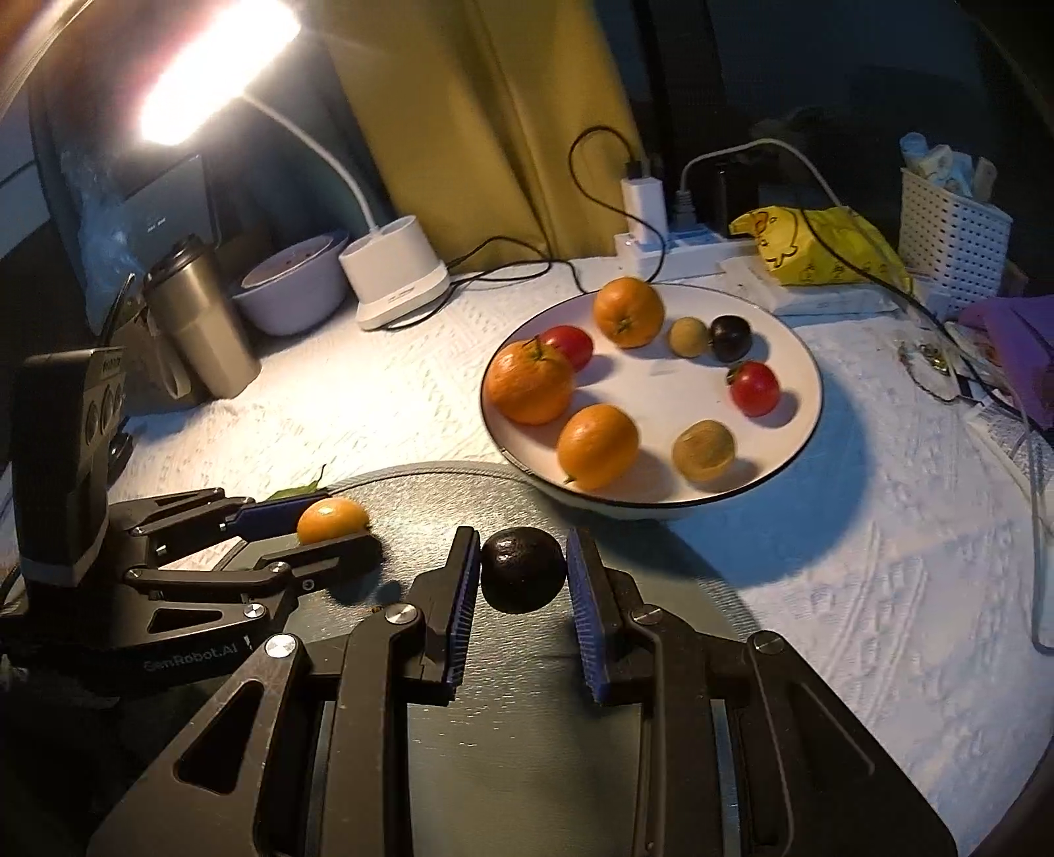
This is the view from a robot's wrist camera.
**Moving the tan fruit near <704, 450> away from the photo's centre by pushing: which side is the pusher on, right or left?**
left

**Which way, right or left, should the tan fruit near <704, 450> be pushed, as seen from the camera, to bring it to the middle of the picture?**
left

**Imagine walking toward the camera from a point far beyond both objects along its line of sight. Which would you reach first, the tan fruit near <704, 450> or the red tomato near <572, 340>?**
the red tomato

